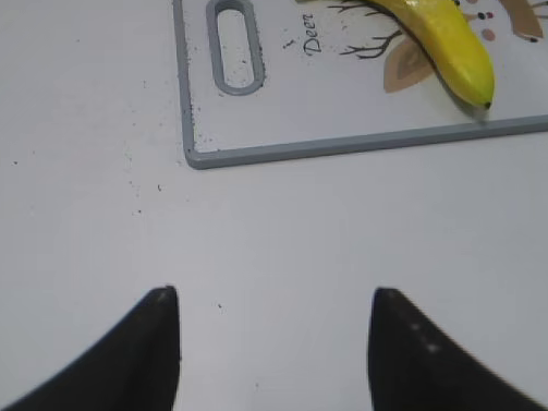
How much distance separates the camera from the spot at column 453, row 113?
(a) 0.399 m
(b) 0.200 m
a
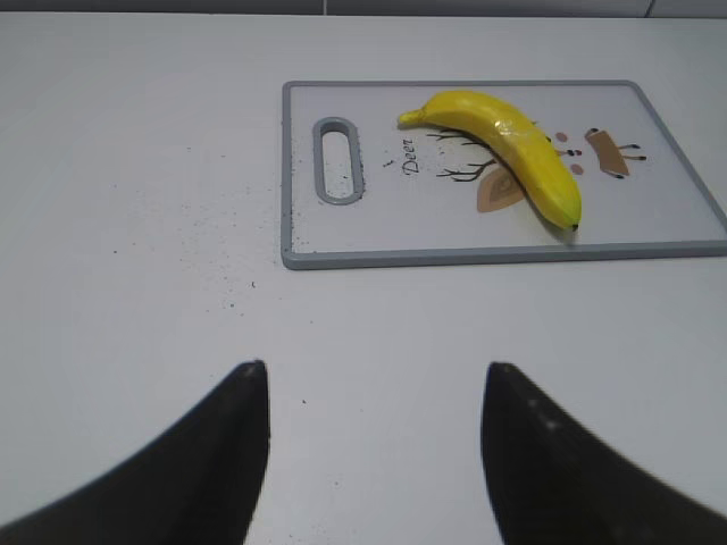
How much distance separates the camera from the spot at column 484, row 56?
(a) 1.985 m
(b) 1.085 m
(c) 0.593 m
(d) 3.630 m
c
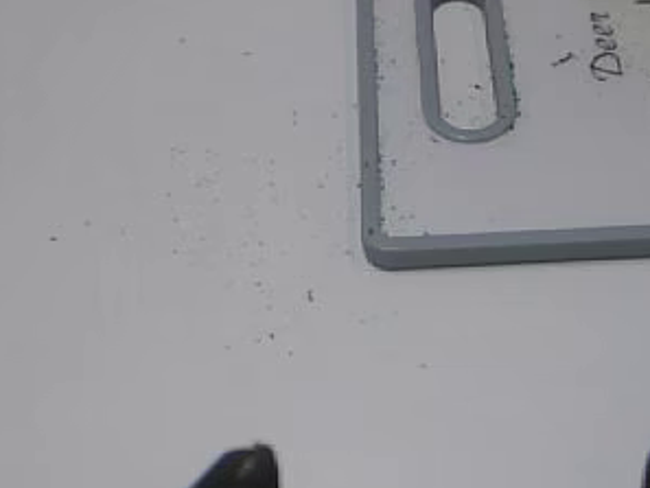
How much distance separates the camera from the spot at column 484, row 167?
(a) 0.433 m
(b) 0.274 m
a
